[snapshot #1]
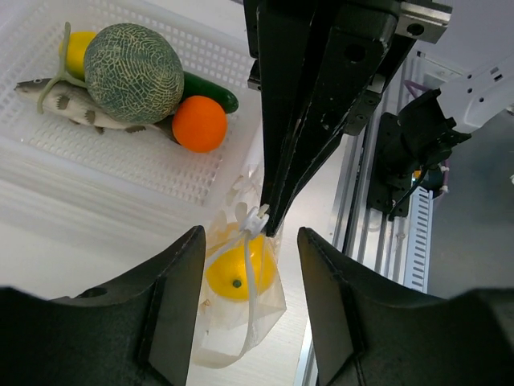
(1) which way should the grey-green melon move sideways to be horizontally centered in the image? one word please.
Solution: right
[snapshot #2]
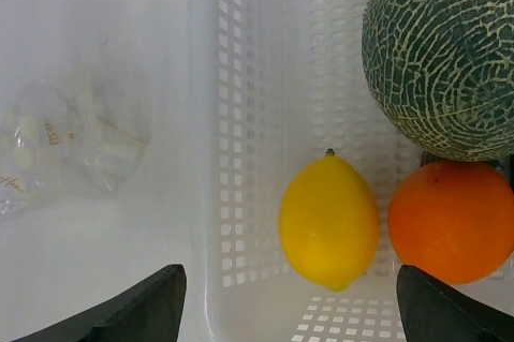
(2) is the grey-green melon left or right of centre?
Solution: right
